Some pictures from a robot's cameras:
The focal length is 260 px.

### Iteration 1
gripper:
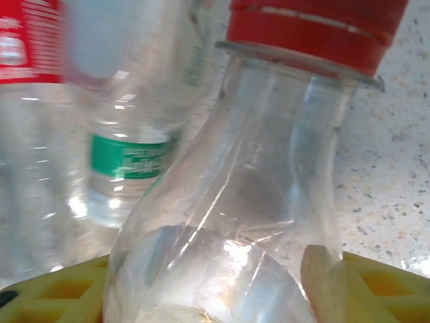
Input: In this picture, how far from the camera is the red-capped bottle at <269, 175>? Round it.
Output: Roughly 14cm
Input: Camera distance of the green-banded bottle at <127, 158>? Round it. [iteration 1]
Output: Roughly 13cm
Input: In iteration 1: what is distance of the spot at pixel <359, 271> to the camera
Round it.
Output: Roughly 7cm

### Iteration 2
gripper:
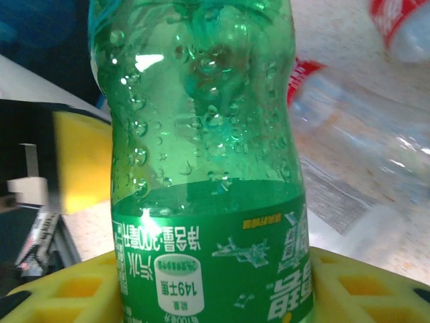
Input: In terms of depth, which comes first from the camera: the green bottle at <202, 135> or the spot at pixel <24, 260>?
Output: The green bottle at <202, 135>
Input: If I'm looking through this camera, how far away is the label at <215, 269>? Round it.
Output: Roughly 5cm
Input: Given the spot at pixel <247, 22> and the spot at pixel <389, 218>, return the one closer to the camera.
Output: The spot at pixel <247, 22>
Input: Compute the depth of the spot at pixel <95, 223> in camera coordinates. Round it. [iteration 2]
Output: Roughly 50cm
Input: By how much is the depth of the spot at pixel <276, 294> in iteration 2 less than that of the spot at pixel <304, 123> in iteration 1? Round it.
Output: 7cm
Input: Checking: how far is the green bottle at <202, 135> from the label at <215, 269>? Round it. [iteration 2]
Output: Roughly 3cm
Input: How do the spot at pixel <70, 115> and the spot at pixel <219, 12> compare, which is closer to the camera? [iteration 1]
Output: The spot at pixel <219, 12>
